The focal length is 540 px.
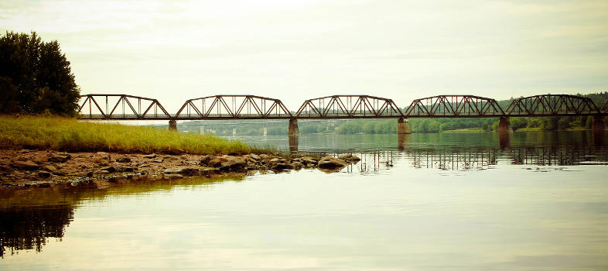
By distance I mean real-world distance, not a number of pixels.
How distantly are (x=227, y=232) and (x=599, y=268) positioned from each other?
8.64m

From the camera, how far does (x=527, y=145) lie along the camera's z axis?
239 ft

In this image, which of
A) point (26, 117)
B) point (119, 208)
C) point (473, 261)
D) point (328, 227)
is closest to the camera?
point (473, 261)

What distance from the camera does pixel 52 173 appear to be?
91.1 ft

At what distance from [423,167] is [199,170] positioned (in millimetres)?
15108

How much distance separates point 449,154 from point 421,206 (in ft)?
118

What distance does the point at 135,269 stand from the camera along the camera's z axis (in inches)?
435

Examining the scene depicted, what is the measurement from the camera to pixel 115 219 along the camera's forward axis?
16.0m

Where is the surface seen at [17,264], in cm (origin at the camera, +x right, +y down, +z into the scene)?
(-594, 267, 1127)

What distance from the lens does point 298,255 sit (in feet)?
39.4

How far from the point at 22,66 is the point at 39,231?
51.2m

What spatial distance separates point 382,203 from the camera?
19.4 metres

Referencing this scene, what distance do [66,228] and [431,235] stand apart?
9605mm

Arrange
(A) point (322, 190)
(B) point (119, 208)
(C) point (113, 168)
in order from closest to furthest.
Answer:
(B) point (119, 208) < (A) point (322, 190) < (C) point (113, 168)

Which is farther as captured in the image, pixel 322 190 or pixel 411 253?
pixel 322 190

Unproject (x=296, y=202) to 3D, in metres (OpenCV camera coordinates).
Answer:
(-0.27, 2.44, 19.84)

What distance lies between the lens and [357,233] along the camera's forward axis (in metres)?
14.1

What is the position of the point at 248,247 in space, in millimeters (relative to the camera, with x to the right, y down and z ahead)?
(-1296, 2619, 12742)

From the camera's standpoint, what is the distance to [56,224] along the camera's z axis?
49.8ft

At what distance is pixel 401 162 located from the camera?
42219 mm

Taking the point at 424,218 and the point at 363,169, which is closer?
the point at 424,218

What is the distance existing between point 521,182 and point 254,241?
17.5 meters

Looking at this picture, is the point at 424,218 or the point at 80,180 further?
the point at 80,180
